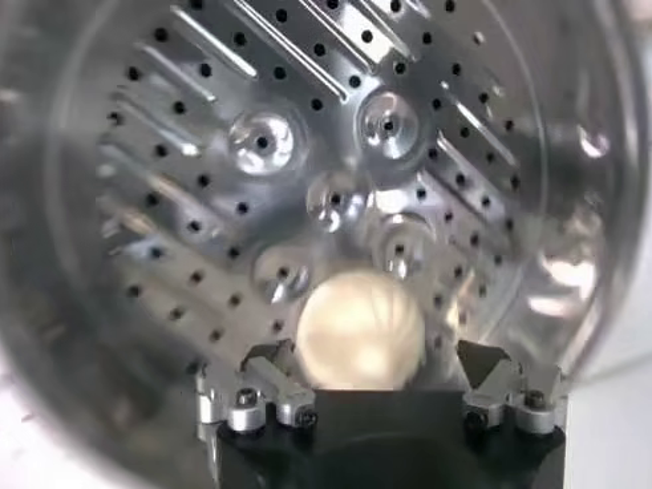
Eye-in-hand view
Relative to the camera, pixel (618, 346) sits at a depth of 20.5 inches.
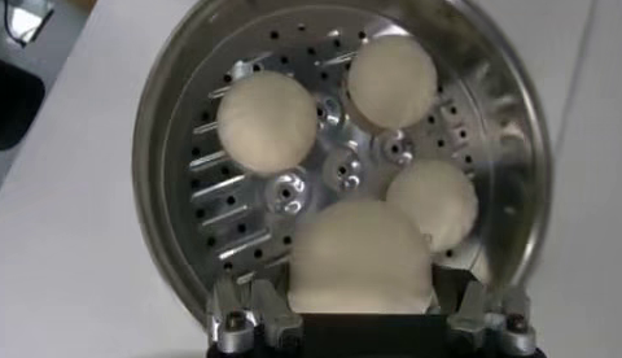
Relative to the camera, pixel (68, 136) sits at a depth of 18.3 inches.
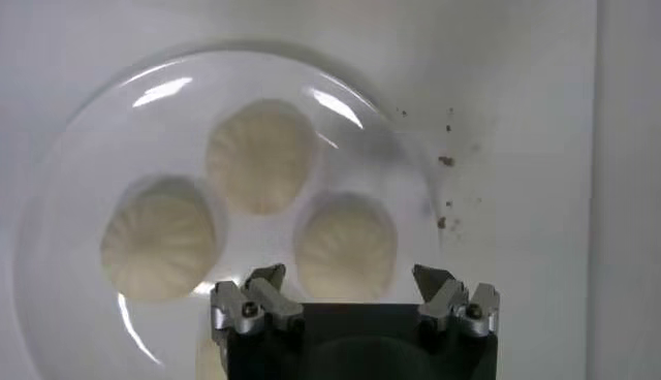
Relative to the camera, pixel (177, 330) sits at a depth of 10.6 inches.
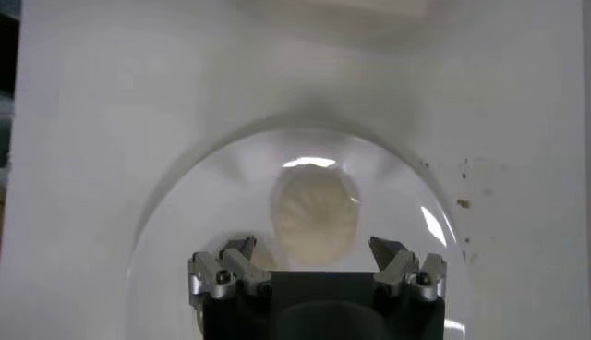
Relative to the camera, pixel (154, 34) sits at a depth of 11.6 inches.
